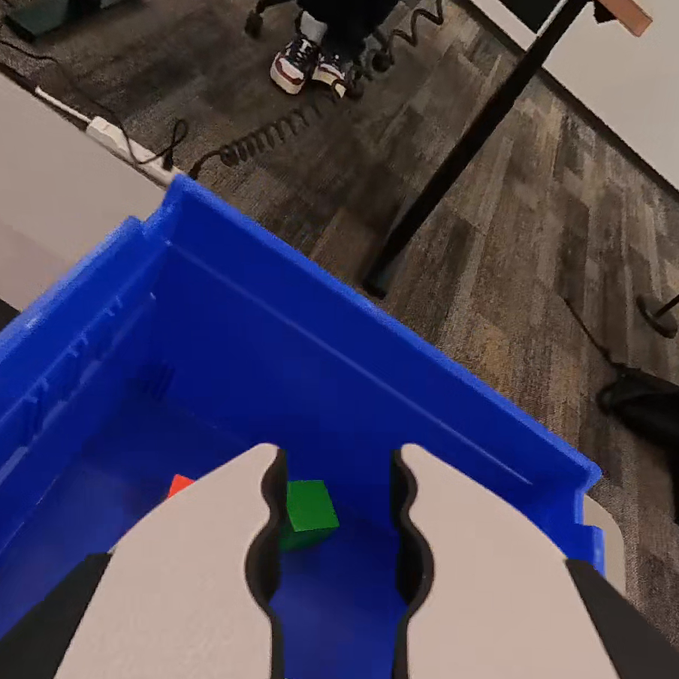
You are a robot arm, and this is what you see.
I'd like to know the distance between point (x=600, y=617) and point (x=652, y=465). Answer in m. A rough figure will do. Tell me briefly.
roughly 2.27 meters
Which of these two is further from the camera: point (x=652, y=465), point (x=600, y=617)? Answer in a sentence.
I'd go with point (x=652, y=465).
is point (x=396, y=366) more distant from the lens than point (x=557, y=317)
No
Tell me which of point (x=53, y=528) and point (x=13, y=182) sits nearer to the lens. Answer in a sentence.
The nearer one is point (x=53, y=528).
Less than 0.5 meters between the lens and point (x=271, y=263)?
Yes
